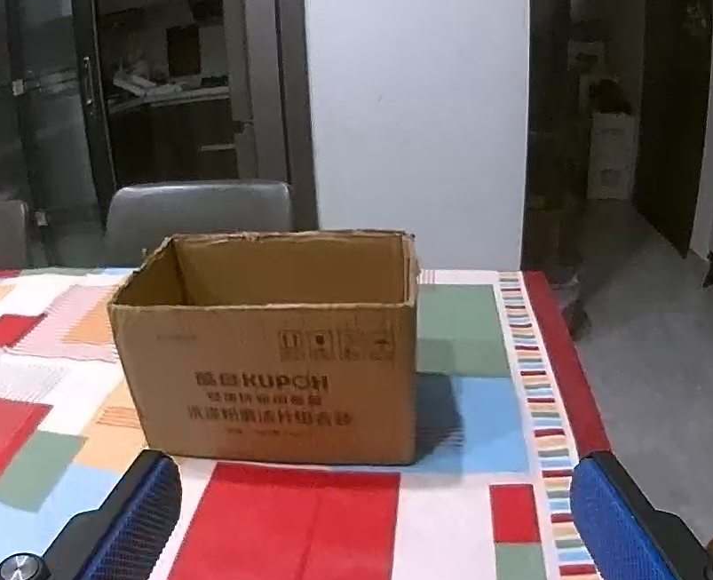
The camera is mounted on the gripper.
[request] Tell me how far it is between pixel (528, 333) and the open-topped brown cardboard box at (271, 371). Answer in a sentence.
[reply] It comes to 33.6 centimeters.
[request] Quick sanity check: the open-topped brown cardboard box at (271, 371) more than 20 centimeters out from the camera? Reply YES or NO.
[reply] YES
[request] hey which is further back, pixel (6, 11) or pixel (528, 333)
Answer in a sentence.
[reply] It would be pixel (6, 11).
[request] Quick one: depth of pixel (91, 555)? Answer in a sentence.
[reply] The depth is 7.7 centimeters.
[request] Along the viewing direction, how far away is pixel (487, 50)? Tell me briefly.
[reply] Around 131.2 centimeters.
